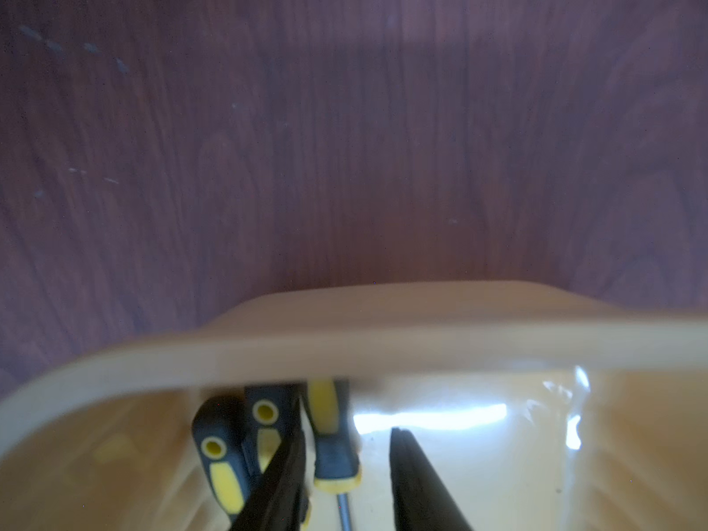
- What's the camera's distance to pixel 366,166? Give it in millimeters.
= 94
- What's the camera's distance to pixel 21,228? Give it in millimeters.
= 102
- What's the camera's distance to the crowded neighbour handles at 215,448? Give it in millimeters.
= 99
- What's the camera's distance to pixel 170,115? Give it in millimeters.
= 93
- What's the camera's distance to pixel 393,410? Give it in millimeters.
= 110
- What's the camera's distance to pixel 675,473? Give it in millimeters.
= 77
